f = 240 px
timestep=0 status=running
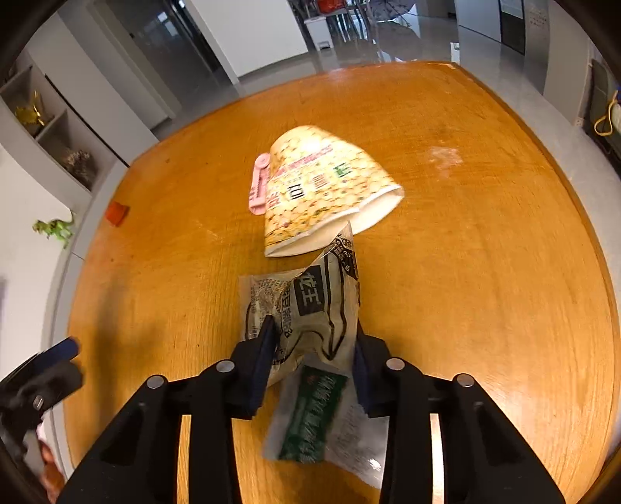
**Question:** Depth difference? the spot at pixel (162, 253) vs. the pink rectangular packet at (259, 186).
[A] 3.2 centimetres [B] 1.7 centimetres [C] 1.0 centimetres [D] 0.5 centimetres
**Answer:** [A]

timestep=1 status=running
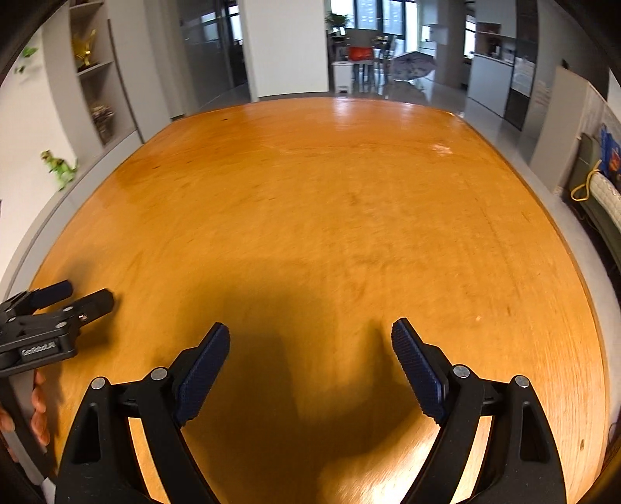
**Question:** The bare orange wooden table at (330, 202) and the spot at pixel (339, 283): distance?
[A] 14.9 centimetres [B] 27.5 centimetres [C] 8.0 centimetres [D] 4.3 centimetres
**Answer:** [C]

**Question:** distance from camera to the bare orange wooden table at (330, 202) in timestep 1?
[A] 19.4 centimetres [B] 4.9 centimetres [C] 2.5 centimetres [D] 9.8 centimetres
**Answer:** [A]

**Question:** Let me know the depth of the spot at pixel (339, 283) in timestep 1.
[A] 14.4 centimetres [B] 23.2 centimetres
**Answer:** [A]

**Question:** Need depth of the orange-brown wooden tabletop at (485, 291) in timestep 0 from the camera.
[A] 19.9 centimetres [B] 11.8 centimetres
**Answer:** [B]

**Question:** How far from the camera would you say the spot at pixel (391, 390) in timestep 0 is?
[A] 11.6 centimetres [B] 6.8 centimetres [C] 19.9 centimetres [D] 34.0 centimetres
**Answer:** [B]

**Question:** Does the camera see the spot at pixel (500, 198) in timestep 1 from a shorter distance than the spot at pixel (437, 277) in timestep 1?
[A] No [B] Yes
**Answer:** [A]

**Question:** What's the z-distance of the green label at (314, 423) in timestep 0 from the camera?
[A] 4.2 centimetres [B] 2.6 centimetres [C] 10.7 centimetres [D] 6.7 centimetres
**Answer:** [C]

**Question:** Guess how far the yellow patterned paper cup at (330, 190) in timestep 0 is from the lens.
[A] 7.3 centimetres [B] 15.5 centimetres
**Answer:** [B]

